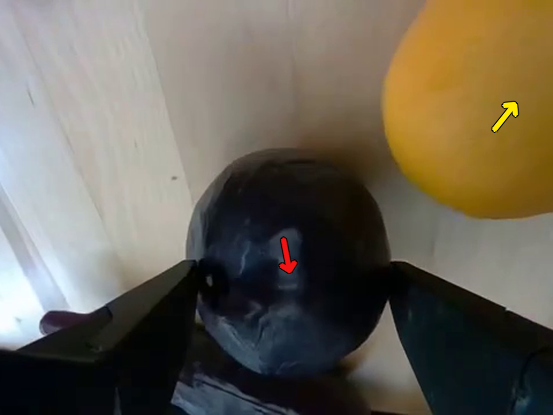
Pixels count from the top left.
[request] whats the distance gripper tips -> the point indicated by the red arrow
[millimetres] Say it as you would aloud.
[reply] Twenty-two millimetres
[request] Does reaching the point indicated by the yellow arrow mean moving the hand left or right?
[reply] Right
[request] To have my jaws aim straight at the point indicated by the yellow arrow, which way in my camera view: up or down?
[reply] Up
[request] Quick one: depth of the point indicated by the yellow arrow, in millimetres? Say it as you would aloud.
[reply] Seventy millimetres
